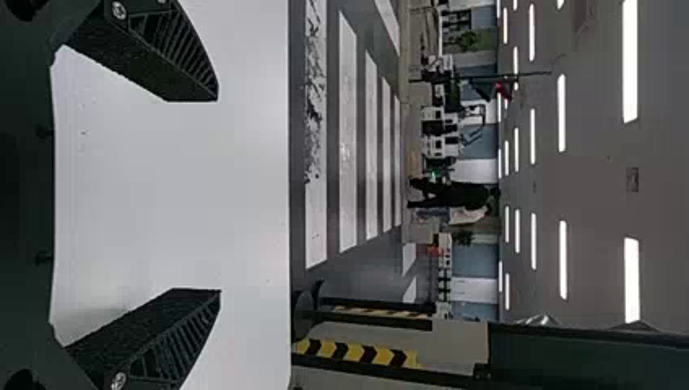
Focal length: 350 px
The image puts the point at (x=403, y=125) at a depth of 21.8 feet.
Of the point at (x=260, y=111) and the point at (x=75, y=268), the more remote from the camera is the point at (x=260, y=111).
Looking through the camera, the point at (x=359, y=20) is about 12.6 feet away.
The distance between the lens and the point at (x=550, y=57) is 21.3 feet.
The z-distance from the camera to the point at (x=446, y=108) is 31.7 feet.
